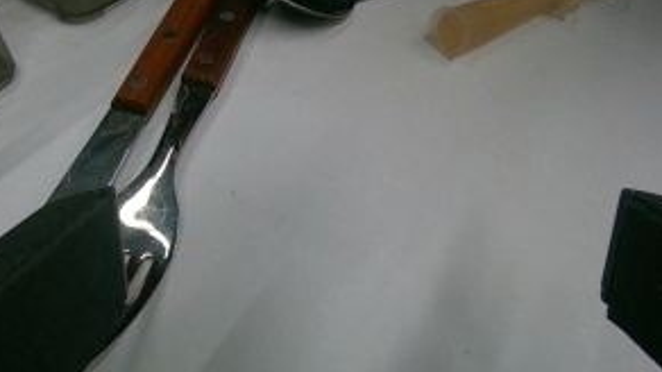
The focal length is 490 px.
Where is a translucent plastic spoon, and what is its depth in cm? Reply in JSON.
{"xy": [468, 23], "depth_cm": 19.9}
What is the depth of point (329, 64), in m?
0.20
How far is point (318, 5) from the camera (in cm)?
20.8
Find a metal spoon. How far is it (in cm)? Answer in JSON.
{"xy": [318, 1], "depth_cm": 21.1}
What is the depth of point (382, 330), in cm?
13.4
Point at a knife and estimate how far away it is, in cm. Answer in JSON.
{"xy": [94, 168], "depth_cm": 15.0}
